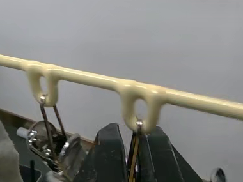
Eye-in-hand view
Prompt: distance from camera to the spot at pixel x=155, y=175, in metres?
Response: 0.067m or so.

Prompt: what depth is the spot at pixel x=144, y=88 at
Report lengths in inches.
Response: It's about 3.6in away.

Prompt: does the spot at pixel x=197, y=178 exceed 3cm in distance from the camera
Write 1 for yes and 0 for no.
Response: 1

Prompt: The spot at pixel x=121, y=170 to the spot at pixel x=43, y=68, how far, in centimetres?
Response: Roughly 5.9cm.

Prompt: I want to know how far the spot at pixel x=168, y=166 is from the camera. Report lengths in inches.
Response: I'd estimate 2.8in.

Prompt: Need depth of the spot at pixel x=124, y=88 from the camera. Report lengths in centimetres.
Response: It's about 9.3cm away.

